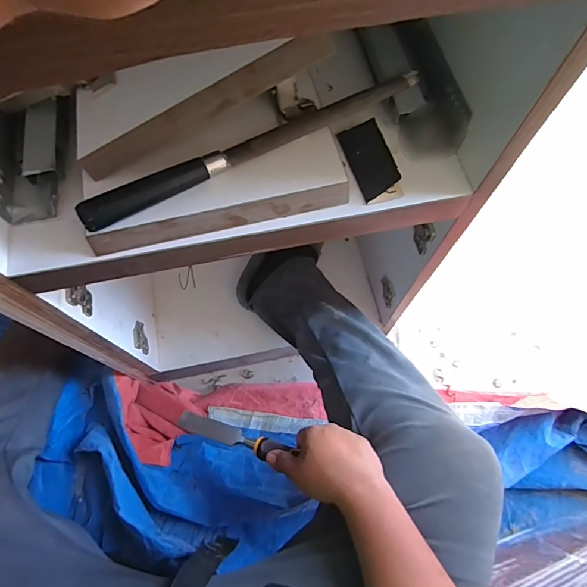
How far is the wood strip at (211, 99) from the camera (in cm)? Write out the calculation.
Edges: (78, 162), (329, 36)
Real span: about 22.1 cm
Span in the image = sqrt((329 - 78)^2 + (162 - 36)^2) = 281 px
Focal length: about 400 px
Distance = focal length * real span / span in the image = 400 * 22.1 / 281 = 31.5 cm
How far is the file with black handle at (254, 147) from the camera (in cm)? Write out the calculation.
Edges: (79, 217), (417, 81)
Real span: about 32.2 cm
Span in the image = sqrt((417 - 79)^2 + (217 - 81)^2) = 364 px
Distance = focal length * real span / span in the image = 400 * 32.2 / 364 = 35.4 cm
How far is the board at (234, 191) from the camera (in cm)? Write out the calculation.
Edges: (96, 254), (338, 153)
Real span: about 23.4 cm
Span in the image = sqrt((338 - 96)^2 + (254 - 153)^2) = 262 px
Distance = focal length * real span / span in the image = 400 * 23.4 / 262 = 35.7 cm
